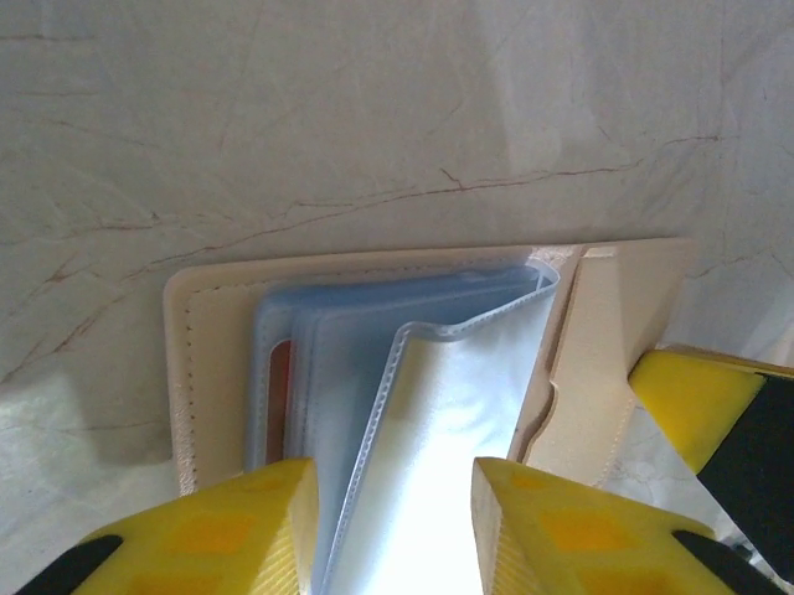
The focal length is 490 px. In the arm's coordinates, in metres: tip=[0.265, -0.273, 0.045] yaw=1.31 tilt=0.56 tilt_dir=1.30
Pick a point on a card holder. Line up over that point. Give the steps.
Card holder: pixel (453, 384)
Going straight down, the gripper lands at: (352, 433)
Gap right in the image ≈ 0.022 m
Gap up in the image ≈ 0.008 m
Image right, in the arm's axes = (cos(yaw), sin(yaw)) = (cos(1.31), sin(1.31)) = (0.258, 0.966)
Image up, in the arm's axes = (-sin(yaw), cos(yaw)) = (-0.966, 0.258)
Move = gap right × image right + gap up × image up = 0.022 × (0.258, 0.966) + 0.008 × (-0.966, 0.258) = (-0.002, 0.023) m
New position = tip + move = (0.265, -0.273) + (-0.002, 0.023) = (0.263, -0.250) m
Distance to move = √((-0.002)² + 0.023²) = 0.023 m
Lined up to begin with (within 0.02 m)? 0.023 ≥ 0.02, so no
